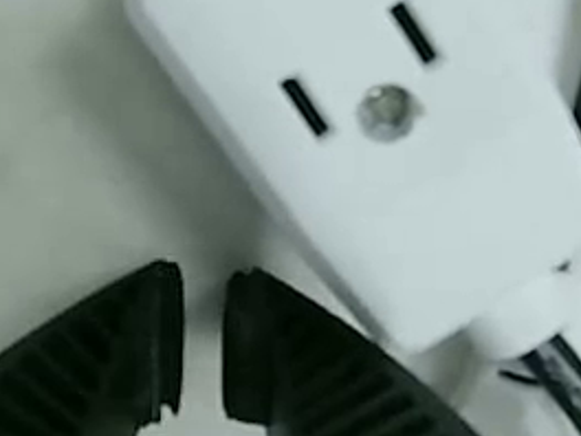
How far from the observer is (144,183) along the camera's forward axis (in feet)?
0.424

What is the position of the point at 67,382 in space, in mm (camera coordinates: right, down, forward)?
(-25, 18, 109)

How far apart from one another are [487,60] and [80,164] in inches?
2.10

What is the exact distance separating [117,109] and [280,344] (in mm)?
36

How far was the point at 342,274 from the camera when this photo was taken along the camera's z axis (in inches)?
4.53

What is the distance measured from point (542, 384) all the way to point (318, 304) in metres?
0.036

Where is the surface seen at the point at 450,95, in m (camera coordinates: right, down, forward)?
(0.018, -0.013, 0.110)

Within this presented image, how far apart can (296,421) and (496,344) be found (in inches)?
1.33

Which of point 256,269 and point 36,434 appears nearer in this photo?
point 36,434

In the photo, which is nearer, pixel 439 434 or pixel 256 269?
pixel 439 434

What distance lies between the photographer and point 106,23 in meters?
0.123

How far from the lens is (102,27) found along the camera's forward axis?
123mm

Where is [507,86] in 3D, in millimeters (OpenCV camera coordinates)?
(24, -14, 110)

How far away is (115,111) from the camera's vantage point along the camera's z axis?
12.6cm

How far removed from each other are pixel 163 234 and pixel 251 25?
0.037 metres

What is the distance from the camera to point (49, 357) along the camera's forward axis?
0.368 ft

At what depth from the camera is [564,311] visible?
0.127 m

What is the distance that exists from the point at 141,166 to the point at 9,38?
2.3 cm

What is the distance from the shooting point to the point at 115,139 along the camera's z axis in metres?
0.127

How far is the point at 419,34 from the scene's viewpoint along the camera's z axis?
0.108 m
